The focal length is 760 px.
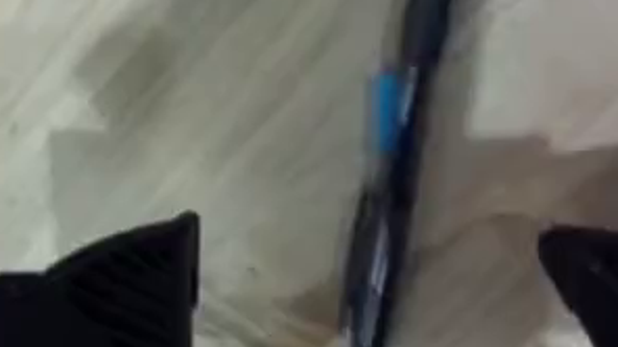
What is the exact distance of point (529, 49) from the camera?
22.0 cm

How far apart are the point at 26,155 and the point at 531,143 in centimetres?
14.6

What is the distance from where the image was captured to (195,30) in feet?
0.686

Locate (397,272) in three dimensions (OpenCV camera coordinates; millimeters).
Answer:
(25, 29, 227)

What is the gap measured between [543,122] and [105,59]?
0.125 meters

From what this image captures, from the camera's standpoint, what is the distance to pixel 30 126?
21.2 cm

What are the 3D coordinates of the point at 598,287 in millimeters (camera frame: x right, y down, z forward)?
(68, 27, 192)

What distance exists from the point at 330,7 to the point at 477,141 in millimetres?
57

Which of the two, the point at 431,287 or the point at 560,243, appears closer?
the point at 560,243

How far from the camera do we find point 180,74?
212mm

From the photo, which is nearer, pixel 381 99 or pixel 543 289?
pixel 381 99

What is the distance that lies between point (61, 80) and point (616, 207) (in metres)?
0.165

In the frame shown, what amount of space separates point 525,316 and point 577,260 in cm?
5.3

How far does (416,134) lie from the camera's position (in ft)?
0.711

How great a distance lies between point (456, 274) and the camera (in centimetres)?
23.9

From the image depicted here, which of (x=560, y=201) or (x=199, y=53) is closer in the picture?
(x=199, y=53)

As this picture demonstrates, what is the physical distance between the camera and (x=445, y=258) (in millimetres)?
237

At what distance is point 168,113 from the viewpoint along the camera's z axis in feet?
0.705

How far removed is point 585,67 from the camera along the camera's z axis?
22.3 cm

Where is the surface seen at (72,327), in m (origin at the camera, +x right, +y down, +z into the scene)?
(-0.045, 0.029, 0.139)

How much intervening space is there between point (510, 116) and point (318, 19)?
61mm
